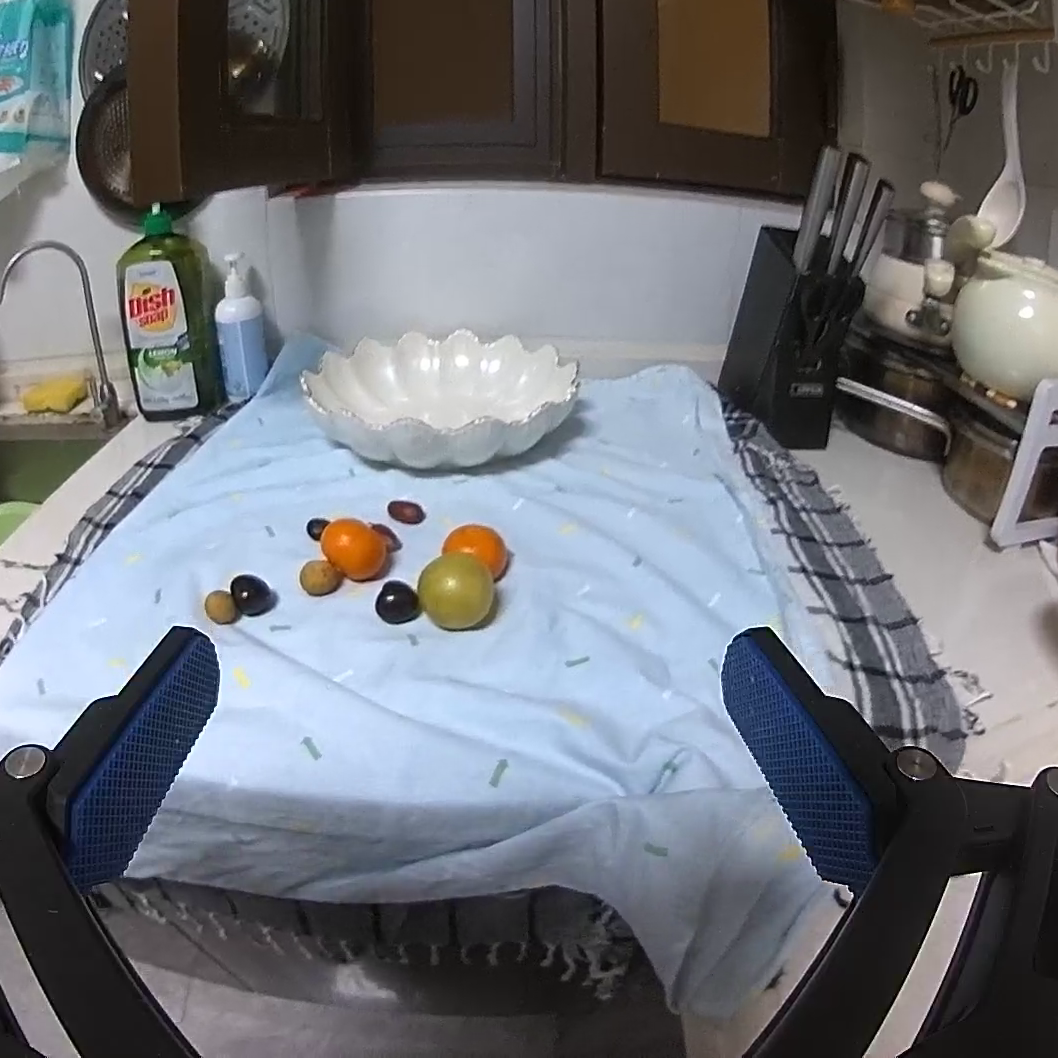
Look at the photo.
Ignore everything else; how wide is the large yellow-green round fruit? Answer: 4.8 cm
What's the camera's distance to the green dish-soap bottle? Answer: 62.3 cm
